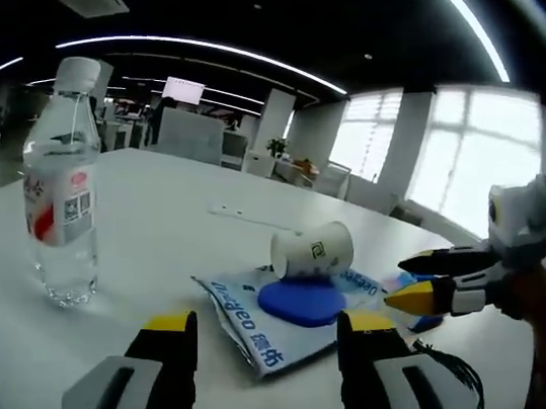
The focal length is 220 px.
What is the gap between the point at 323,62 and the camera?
10.896 ft

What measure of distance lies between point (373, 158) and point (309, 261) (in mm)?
3512

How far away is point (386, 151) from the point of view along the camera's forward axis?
9.685 ft

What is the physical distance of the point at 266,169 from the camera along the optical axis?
10.623 feet

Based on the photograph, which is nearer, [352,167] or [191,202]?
[191,202]

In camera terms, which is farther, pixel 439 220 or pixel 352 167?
pixel 352 167

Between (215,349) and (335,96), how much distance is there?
5.40 meters

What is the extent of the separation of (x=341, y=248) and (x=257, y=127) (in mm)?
5789

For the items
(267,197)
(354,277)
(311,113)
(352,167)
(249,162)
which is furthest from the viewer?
(311,113)

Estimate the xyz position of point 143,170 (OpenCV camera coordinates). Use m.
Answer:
(-0.367, -0.100, 0.526)

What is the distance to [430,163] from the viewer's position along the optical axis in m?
2.14

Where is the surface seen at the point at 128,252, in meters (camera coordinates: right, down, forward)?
(-0.164, 0.052, 0.199)

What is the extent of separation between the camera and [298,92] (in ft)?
17.46

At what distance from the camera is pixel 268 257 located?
302 millimetres

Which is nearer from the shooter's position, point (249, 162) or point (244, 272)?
point (244, 272)

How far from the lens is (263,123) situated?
5.52 m

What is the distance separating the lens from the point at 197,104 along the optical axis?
2.98 m

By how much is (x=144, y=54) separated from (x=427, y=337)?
5.96 meters

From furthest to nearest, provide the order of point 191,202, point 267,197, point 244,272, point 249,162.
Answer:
point 249,162
point 267,197
point 191,202
point 244,272

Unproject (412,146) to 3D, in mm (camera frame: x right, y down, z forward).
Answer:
(1915, -822, 2425)

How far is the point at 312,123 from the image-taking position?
18.652ft

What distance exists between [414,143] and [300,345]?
10.199 ft

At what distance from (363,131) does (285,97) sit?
2.76m
